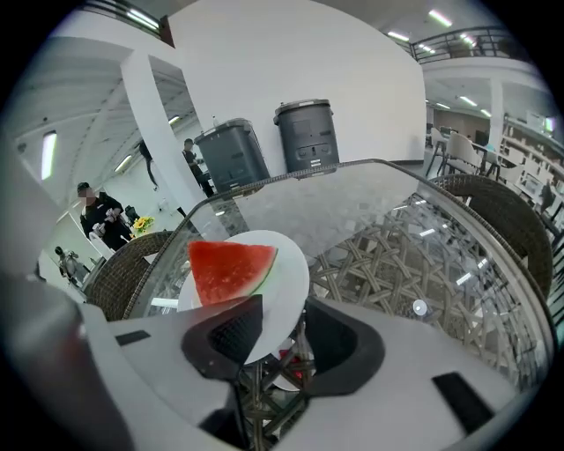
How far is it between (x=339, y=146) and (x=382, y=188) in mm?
2083

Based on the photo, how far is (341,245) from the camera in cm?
16.3

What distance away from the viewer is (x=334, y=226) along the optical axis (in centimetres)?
19.0

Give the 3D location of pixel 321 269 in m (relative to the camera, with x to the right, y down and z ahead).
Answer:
(0.045, 0.046, 0.146)

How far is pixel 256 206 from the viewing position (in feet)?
0.955

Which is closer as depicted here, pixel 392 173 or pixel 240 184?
pixel 392 173

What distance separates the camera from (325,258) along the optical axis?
0.156m

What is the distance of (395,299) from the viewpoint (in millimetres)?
97

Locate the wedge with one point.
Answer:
[230,271]

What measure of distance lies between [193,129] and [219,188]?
11.429 feet

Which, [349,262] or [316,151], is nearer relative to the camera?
[349,262]

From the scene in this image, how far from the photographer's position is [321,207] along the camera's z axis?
0.233 meters

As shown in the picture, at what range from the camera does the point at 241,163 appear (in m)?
1.200

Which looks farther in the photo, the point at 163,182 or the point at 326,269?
the point at 163,182

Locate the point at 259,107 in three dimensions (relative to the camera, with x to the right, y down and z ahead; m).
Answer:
(-0.306, -1.657, 1.405)

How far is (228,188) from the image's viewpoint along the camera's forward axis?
4.426ft

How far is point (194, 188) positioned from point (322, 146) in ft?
4.701

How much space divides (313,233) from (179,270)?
0.235 metres
